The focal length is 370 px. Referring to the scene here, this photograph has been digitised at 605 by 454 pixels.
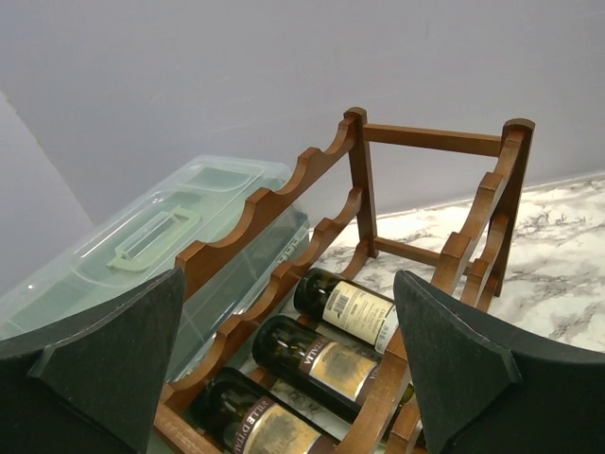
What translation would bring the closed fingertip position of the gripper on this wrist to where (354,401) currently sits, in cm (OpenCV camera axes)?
(5.9, 16.0, 23.9)

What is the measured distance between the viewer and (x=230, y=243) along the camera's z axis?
37.0 centimetres

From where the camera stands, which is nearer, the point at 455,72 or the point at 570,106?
the point at 455,72

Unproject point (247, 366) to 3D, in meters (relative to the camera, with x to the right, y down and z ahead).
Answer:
(-0.079, 0.181, 0.497)

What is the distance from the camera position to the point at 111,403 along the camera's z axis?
0.092m

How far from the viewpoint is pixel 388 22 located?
55.8cm

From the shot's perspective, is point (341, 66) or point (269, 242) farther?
point (341, 66)

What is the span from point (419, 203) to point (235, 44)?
451 millimetres

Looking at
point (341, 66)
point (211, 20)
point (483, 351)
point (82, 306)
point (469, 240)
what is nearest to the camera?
point (483, 351)

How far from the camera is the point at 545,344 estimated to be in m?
0.077

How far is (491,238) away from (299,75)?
1.250ft

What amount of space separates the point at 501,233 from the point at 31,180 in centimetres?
68.6

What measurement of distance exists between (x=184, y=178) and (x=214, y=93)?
0.150m

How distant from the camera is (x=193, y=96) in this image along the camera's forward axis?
60.1cm

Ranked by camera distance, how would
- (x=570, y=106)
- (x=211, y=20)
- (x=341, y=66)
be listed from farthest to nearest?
(x=570, y=106), (x=341, y=66), (x=211, y=20)

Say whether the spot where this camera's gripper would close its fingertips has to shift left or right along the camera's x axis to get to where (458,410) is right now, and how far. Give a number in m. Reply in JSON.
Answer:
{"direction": "right", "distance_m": 0.043}

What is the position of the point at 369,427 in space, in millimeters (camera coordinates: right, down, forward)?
(35, 109, 205)

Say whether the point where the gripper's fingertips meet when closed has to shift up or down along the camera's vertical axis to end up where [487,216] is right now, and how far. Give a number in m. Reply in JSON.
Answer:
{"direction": "up", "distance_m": 0.032}

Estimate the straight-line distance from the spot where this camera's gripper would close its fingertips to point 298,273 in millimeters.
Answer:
328

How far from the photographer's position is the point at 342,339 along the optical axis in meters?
0.496

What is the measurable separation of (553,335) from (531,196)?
0.331m

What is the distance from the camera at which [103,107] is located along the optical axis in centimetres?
59.9

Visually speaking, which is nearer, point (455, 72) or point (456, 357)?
point (456, 357)

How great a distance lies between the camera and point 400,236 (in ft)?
2.282

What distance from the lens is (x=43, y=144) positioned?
625 mm

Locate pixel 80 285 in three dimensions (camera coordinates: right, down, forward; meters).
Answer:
(-0.253, 0.060, 0.414)

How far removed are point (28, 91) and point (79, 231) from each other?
0.783ft
